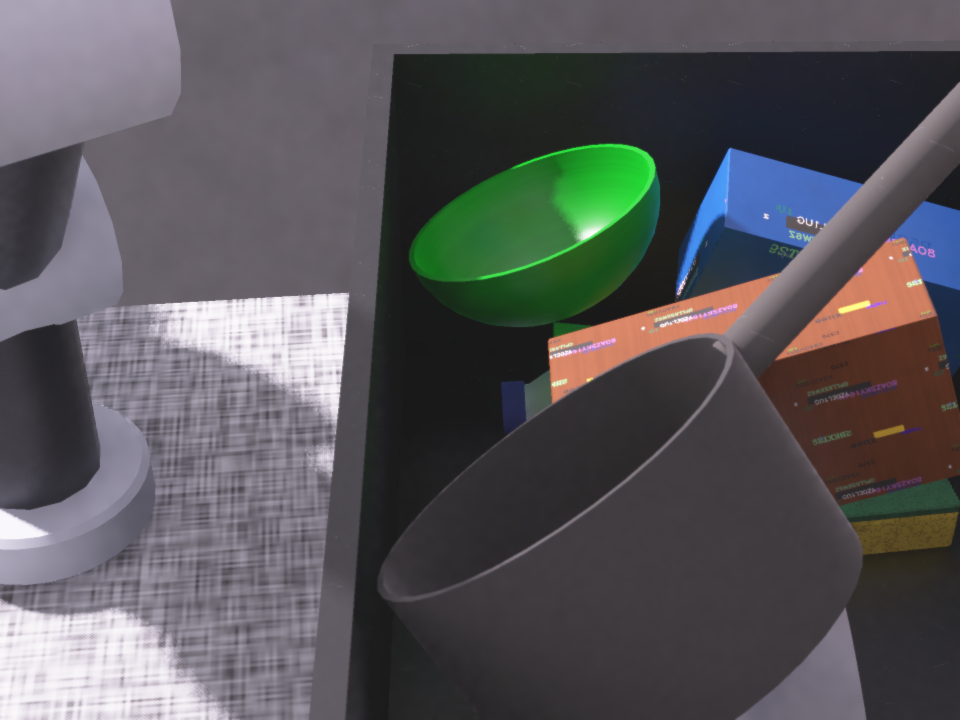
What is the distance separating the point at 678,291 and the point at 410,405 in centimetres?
18.9

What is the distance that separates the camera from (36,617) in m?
0.91

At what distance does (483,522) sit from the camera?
73.6 cm

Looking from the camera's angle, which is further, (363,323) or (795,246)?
(795,246)

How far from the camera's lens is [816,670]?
0.75m

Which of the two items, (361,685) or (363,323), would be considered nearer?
(361,685)

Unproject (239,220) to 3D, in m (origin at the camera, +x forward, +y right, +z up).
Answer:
(1.477, -0.212, 0.123)

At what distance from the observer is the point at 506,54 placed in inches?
37.70

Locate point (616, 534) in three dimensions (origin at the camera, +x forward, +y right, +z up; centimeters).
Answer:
(58.1, 4.7, -6.0)

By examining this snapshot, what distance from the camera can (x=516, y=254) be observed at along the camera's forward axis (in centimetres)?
94.9

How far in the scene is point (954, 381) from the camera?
106.7cm

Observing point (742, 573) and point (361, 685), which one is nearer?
point (742, 573)

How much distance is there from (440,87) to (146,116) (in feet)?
0.97

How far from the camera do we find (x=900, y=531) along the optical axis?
3.062ft

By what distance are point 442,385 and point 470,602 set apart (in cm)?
47.2

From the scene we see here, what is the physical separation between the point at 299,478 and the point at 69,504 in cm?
13.9

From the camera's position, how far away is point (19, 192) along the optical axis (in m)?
0.74
